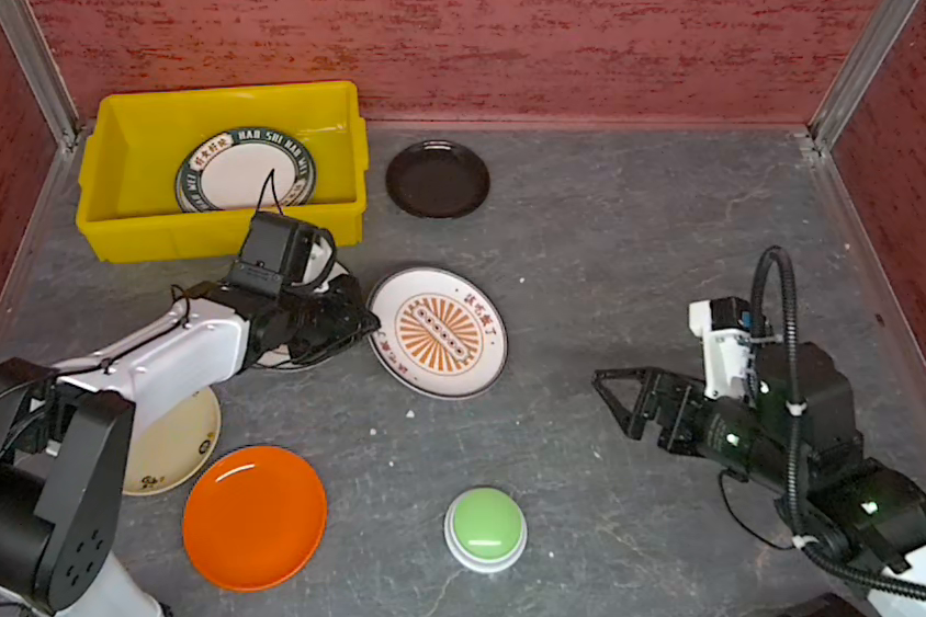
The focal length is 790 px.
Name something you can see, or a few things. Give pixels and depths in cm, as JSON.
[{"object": "small black dish", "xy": [435, 176], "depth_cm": 116.7}, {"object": "green push button", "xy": [485, 529], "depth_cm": 83.2}, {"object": "yellow plastic bin", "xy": [131, 208], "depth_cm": 113.0}]
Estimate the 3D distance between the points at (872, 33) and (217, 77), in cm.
95.3
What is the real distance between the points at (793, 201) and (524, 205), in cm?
40.0
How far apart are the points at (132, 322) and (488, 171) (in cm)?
53.9
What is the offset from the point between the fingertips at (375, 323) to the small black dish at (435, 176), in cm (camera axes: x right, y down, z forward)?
7.6, -17.9, 24.1
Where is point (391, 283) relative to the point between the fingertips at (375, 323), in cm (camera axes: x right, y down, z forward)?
1.7, -4.3, 3.9
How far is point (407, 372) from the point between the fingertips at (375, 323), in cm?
6.7
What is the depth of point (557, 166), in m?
1.208
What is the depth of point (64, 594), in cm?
46.6
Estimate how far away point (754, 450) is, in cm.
65.2
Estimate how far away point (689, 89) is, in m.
1.229
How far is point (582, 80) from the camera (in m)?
1.224
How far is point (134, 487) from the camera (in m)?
0.868
